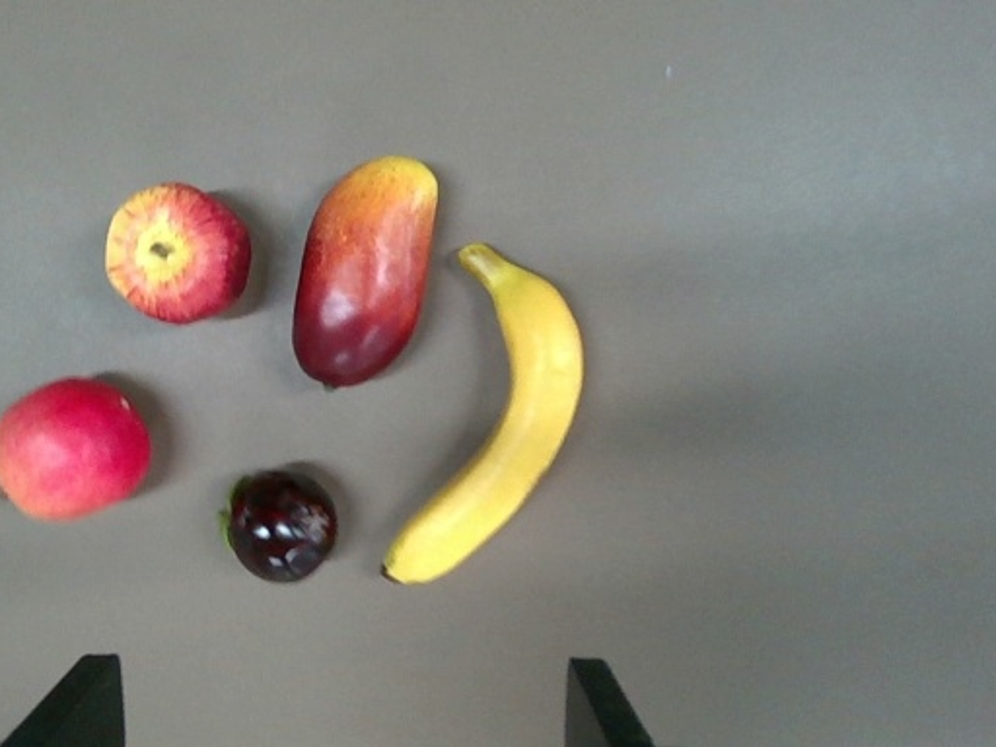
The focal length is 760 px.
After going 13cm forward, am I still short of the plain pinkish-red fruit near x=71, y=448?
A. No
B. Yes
B. Yes
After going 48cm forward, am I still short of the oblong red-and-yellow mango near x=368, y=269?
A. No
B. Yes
A. No
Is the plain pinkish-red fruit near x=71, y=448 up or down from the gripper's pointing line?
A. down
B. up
B. up
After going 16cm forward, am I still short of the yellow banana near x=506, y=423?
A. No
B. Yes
B. Yes
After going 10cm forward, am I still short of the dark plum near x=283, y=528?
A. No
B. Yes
B. Yes
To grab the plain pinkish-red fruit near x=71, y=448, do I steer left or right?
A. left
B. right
A. left
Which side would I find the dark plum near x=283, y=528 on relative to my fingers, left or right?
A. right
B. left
B. left
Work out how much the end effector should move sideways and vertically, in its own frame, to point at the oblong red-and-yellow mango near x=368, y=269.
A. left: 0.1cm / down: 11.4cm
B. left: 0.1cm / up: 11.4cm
B. left: 0.1cm / up: 11.4cm
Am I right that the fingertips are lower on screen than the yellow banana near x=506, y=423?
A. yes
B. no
A. yes
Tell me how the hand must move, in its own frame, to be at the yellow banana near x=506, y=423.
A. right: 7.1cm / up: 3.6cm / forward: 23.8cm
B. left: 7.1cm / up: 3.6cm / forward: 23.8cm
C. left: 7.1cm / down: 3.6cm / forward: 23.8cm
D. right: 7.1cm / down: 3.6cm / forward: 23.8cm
A. right: 7.1cm / up: 3.6cm / forward: 23.8cm
